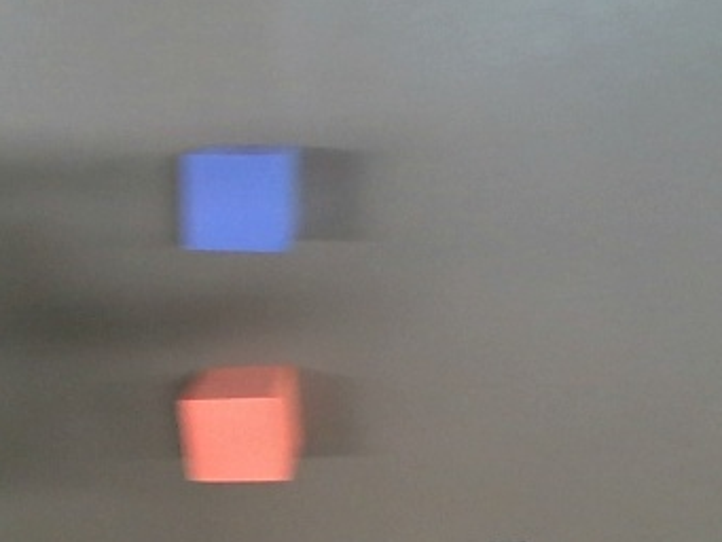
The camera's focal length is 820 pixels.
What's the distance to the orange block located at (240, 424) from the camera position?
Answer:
21.0 inches
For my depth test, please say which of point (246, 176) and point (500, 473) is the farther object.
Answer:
Point (500, 473)
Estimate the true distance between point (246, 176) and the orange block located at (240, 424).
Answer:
6.4 inches
